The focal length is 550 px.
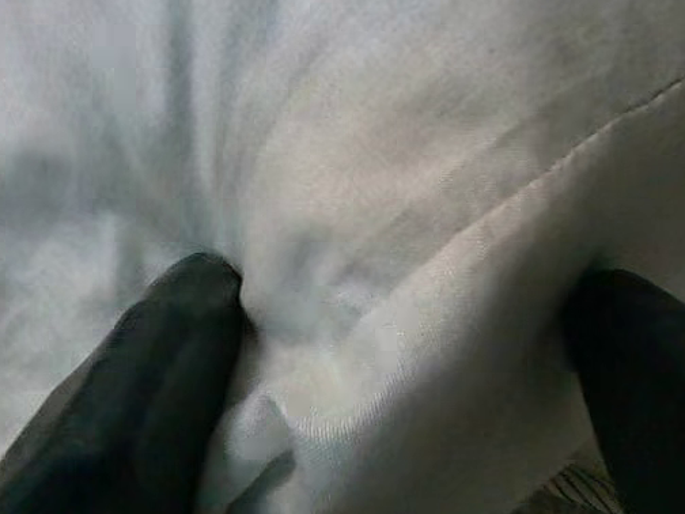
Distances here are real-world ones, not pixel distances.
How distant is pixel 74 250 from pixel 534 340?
81mm

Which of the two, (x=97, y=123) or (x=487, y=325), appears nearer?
(x=487, y=325)

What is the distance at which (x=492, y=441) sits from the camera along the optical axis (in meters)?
0.088

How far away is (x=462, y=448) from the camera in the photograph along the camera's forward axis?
0.270 feet

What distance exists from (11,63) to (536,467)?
0.121 m

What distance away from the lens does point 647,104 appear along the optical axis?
0.068 metres

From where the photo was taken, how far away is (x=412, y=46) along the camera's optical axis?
0.228 feet

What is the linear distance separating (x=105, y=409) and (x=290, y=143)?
4.1 cm

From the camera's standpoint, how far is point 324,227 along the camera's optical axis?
0.247 ft

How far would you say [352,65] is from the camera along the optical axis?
7.3cm

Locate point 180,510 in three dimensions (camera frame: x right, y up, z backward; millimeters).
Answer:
(-21, -33, -71)

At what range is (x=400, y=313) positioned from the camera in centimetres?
7.1

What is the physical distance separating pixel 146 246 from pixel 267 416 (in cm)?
4.1

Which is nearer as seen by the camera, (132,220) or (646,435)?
(646,435)

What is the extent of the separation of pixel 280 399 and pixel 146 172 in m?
0.045

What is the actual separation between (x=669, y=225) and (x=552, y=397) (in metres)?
0.035

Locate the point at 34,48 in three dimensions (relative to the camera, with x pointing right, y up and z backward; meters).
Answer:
(-0.053, 0.036, -0.095)

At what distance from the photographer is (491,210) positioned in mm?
68

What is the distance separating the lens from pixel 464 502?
0.306 feet

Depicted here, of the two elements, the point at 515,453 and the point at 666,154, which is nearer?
the point at 666,154

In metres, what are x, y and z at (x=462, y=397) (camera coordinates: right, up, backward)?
(0.016, -0.019, -0.074)
